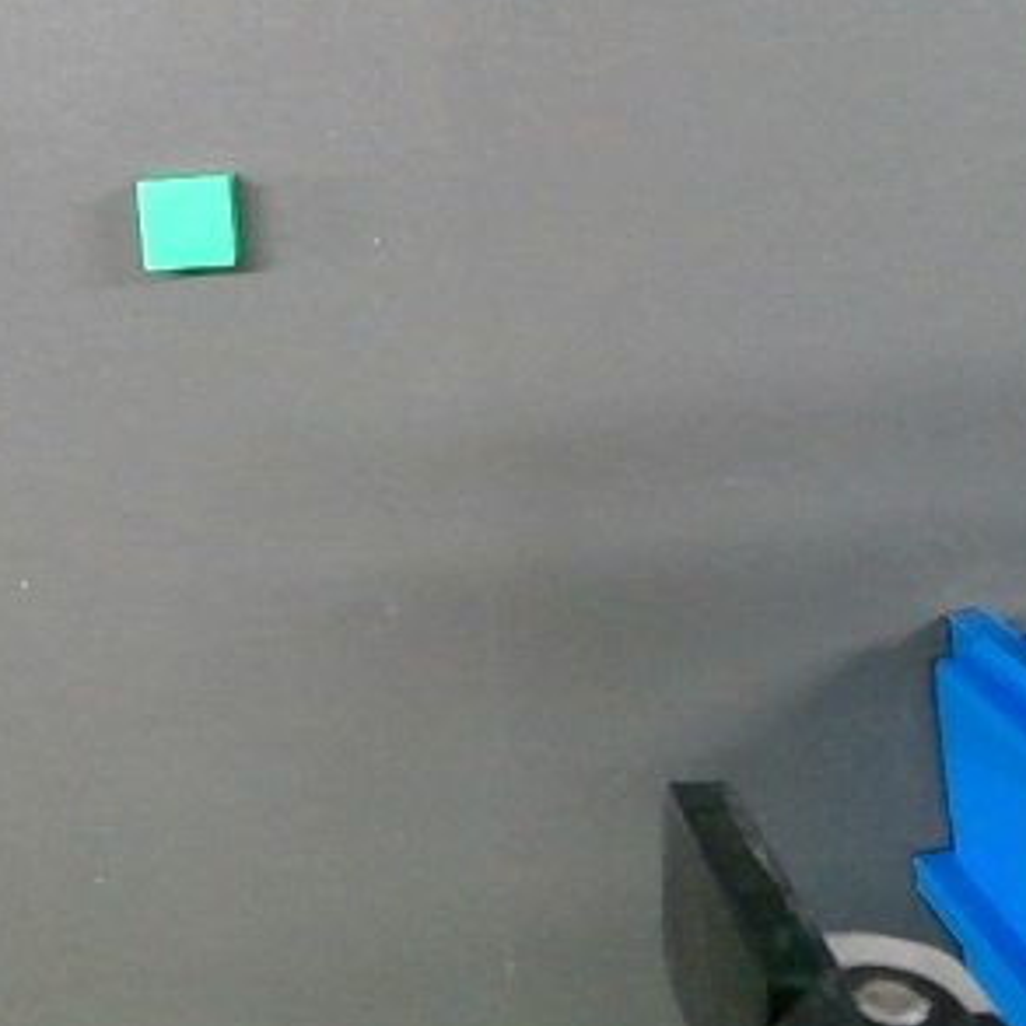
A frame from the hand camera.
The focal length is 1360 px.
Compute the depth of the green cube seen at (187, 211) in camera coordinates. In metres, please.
roughly 0.525 m

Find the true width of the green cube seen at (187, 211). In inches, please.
roughly 1.4 in

